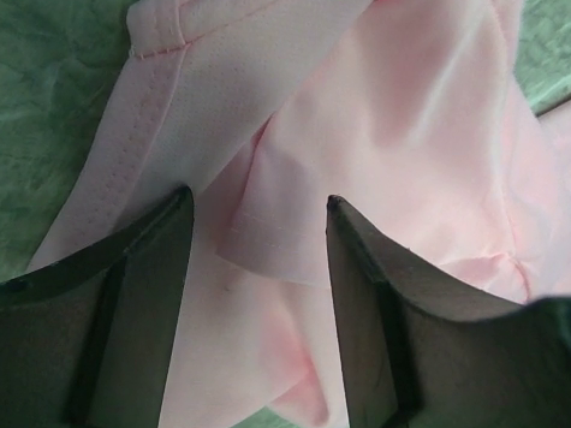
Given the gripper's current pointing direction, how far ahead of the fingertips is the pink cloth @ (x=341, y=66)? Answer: Around 4.0cm
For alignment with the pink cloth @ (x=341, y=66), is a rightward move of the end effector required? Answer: Yep
